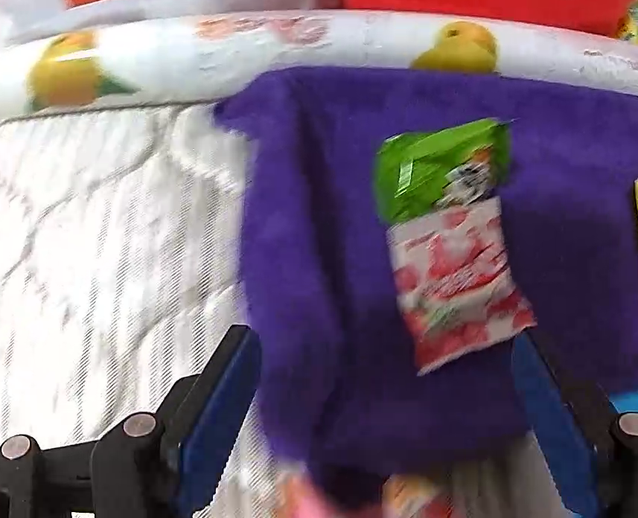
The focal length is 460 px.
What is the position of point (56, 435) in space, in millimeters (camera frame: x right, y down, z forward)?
(-132, 88, 188)

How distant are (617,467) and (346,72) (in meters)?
0.245

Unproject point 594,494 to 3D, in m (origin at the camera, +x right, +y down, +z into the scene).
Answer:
(0.044, 0.042, 0.059)

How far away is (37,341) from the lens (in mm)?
209

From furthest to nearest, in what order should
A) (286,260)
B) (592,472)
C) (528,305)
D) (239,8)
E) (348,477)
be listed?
(239,8)
(528,305)
(286,260)
(348,477)
(592,472)

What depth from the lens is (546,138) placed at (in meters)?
0.276

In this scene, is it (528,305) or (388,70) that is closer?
(528,305)

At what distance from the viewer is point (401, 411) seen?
0.576 ft

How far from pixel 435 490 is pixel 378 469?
24 mm

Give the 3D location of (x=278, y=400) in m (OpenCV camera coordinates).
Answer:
(-0.016, 0.052, 0.163)

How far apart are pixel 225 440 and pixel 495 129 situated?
0.171 m

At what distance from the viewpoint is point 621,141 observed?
10.86 inches

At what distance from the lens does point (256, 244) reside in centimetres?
19.7

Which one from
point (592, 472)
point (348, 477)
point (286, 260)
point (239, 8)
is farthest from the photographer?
point (239, 8)

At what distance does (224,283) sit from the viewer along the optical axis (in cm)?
23.0

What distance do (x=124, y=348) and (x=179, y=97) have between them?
0.516ft

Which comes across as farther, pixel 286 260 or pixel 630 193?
pixel 630 193

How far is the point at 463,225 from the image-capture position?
0.219 meters

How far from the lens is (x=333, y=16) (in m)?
0.240

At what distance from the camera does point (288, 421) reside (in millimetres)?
159

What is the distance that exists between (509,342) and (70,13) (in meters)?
0.319

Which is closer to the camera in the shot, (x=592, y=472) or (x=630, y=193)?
(x=592, y=472)
